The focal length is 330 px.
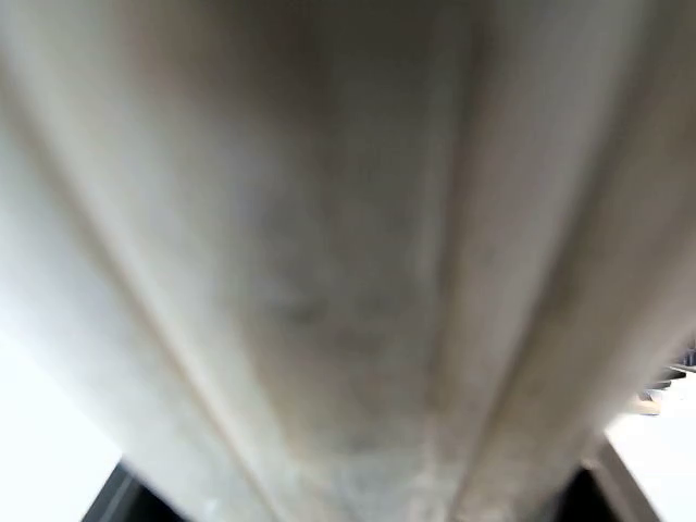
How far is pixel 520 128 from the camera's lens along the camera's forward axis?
0.05 metres

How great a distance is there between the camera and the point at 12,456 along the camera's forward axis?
0.871 ft

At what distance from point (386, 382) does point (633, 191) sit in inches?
1.95

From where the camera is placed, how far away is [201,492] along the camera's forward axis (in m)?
0.05

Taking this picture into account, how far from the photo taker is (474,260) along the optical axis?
51 mm

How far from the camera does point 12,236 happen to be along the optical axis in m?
0.08

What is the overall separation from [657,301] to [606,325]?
0.01m

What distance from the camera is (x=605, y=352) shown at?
5.5 centimetres

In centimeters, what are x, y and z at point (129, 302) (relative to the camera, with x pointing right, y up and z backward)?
(-4.2, -0.4, -6.1)

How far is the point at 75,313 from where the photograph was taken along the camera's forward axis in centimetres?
7.2

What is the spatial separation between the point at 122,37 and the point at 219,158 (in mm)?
24

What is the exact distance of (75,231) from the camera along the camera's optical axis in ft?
0.22

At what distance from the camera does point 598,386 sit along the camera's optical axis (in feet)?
0.18

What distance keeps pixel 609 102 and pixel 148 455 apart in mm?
91

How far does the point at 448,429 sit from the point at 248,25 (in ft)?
0.21

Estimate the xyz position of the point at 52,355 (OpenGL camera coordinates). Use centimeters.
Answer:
(-7.7, -1.8, -8.2)

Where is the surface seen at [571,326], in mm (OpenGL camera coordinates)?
(34, -7, -53)

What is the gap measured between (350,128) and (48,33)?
54 mm
